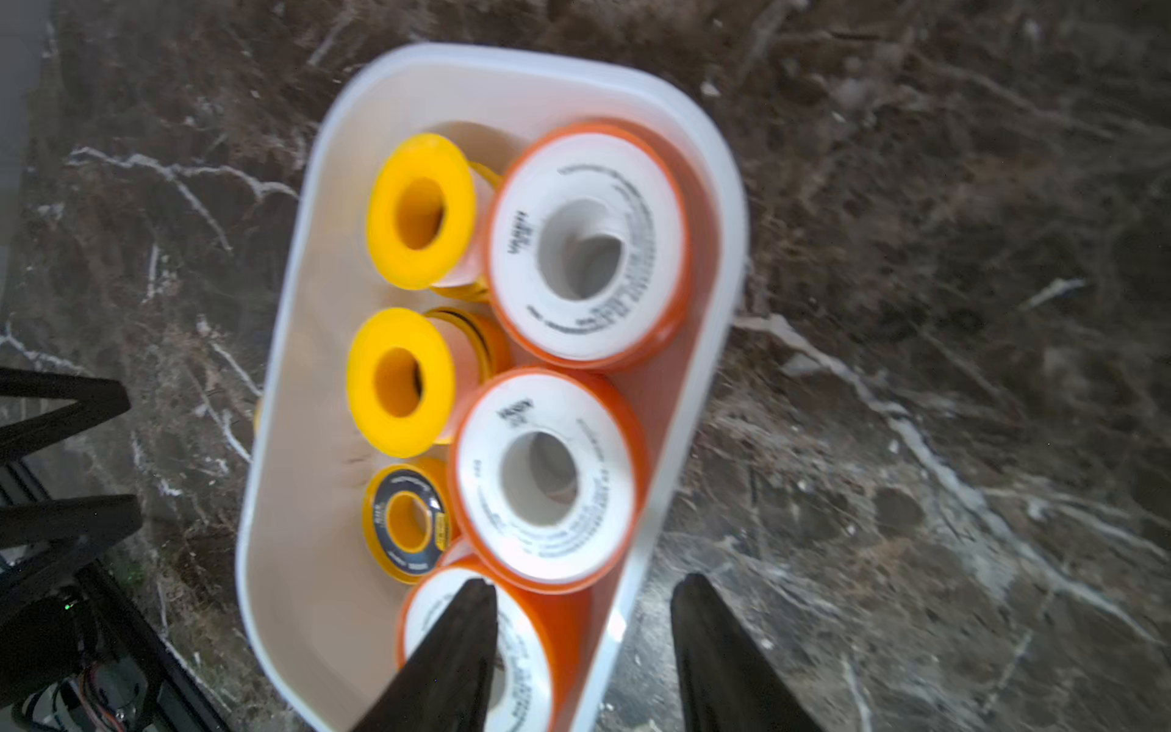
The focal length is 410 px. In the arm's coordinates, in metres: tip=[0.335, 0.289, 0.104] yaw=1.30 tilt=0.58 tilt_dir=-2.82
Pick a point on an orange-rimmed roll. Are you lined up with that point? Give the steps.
Orange-rimmed roll: at (526, 647)
Where the gripper would land: (626, 535)
Error right in the image ≈ -0.037 m
Error up in the image ≈ -0.043 m
Image right, in the arm's axes = (cos(yaw), sin(yaw)) = (cos(1.30), sin(1.30)) = (0.267, 0.964)
Image up, in the arm's axes = (-sin(yaw), cos(yaw)) = (-0.964, 0.267)
Move = error right · image right + error up · image up = -0.037 · (0.267, 0.964) + (-0.043) · (-0.964, 0.267) = (0.032, -0.047) m
New position = tip + move = (0.335, 0.289) + (0.032, -0.047) = (0.367, 0.242) m
Length of the move = √(0.032² + (-0.047)²) = 0.057 m
Lined up (within 0.02 m)? 0.057 ≥ 0.02, so no
